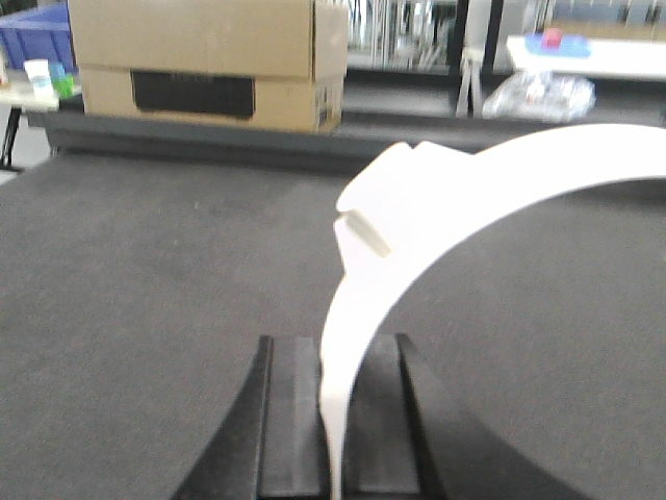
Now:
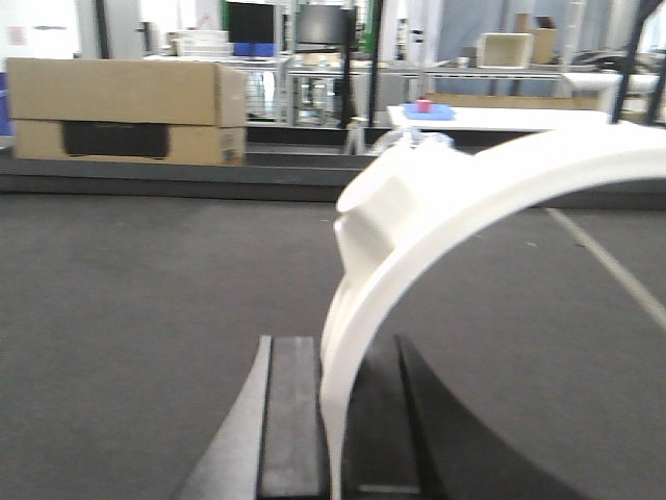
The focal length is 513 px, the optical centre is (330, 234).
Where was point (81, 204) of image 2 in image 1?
[154, 172]
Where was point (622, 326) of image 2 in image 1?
out of view
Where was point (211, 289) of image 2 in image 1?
[304, 317]
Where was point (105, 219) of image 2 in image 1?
[179, 195]
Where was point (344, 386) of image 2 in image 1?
moved
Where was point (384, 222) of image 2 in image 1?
moved
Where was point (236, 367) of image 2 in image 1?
hidden
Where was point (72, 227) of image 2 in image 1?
[140, 206]
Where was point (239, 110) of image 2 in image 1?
[338, 58]
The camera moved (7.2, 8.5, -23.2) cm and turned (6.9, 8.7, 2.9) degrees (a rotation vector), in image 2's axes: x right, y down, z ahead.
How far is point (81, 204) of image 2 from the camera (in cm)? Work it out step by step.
Same point in image 1: (154, 172)
Lens distortion: small
With the camera's turn undone = (154, 172) rotated by (-6.9, -8.7, -2.9) degrees = (61, 244)
Parallax in y = 244 - 204 = 40 px
Pixels from centre = 244 - 234 = 10 px
Depth = (focal length * move down - pixels from centre * move ahead) / parallax = (513 * 8.5 - 10 * (-23.2)) / 40 = (4360.5 - (-232)) / 40 = 4592.5 / 40 = 114.8 cm
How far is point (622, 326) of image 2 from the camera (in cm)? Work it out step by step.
Same point in image 1: out of view, so can't triangulate
Depth ≈ 71.2 cm
